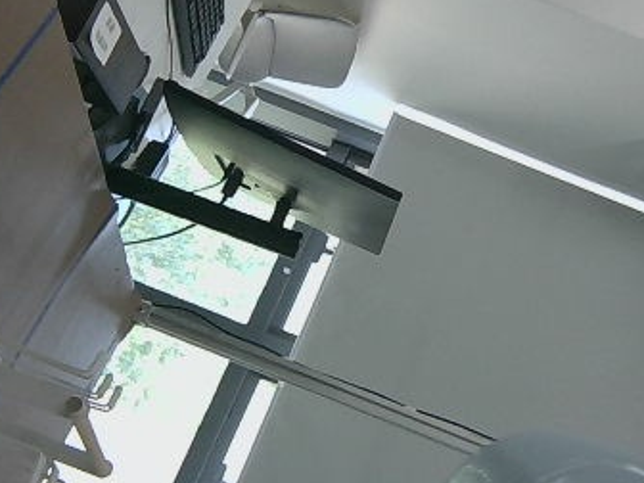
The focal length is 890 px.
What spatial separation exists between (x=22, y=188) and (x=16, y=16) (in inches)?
8.11

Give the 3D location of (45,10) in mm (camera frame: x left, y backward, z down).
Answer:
(241, -783, -202)

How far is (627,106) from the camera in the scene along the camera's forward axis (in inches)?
99.23

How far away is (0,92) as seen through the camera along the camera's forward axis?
0.771 m

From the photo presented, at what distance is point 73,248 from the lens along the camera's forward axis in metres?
1.099

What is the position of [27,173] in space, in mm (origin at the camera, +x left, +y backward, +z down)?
(287, -887, -67)

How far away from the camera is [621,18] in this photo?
7.413 feet

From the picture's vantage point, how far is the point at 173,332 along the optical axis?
1490 mm

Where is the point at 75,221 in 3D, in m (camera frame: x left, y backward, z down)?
(0.290, -1.069, -0.024)

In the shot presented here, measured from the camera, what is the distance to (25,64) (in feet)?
2.603

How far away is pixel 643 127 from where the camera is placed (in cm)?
258.3

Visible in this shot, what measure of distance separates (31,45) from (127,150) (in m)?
0.545

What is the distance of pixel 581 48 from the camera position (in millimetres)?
2379

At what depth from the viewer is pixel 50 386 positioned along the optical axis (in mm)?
755

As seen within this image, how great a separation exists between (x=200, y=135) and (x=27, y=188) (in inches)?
12.83
